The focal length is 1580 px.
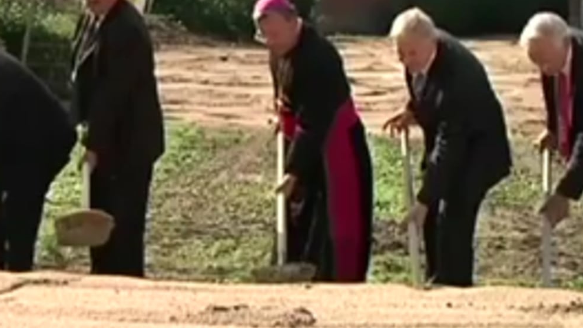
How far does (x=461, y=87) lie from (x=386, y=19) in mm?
45608

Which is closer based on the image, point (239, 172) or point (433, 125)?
point (433, 125)

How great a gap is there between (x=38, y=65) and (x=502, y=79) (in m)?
10.7

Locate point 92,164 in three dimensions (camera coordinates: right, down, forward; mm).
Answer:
(-1058, 0, 8357)

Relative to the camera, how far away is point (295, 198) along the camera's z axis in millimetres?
8295

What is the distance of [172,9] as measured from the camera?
149ft

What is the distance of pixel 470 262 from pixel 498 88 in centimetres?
2094

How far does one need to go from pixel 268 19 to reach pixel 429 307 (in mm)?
2738

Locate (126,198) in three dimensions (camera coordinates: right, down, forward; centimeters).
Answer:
(-87, 18, 834)

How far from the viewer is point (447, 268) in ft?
25.9

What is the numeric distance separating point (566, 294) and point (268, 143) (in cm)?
1325

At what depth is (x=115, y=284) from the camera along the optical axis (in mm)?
5914

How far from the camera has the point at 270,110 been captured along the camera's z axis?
2374cm

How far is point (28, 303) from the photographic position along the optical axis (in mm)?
5339

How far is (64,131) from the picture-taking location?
322 inches

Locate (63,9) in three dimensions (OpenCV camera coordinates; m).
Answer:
(-4.41, -2.99, 30.37)

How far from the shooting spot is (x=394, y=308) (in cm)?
550

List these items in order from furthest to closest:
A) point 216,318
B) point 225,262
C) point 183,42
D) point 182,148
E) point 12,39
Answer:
point 183,42 > point 12,39 > point 182,148 > point 225,262 > point 216,318

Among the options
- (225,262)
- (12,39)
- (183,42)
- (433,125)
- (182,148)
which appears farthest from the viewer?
(183,42)

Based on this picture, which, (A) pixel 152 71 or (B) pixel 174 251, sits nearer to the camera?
(A) pixel 152 71

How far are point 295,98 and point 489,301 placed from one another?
2.66 metres

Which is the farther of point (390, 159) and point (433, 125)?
point (390, 159)

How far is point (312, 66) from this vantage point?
8080 millimetres
